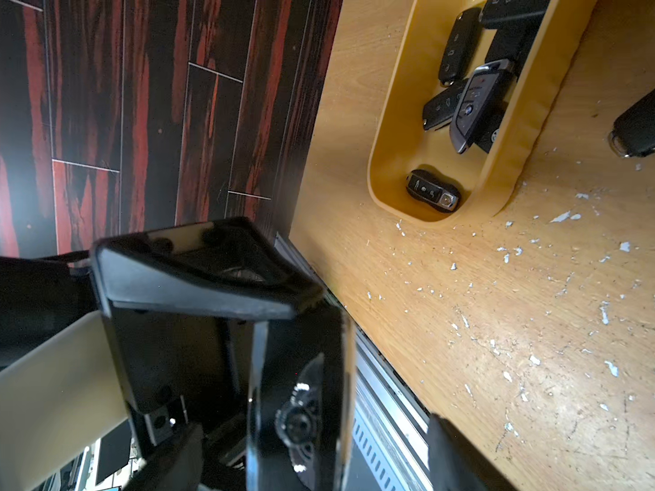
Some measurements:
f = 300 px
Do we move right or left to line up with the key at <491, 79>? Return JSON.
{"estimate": "right"}
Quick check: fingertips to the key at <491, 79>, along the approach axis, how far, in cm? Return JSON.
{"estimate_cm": 26.2}
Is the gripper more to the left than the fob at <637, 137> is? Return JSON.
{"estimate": true}
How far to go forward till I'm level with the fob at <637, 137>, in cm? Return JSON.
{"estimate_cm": 15.4}
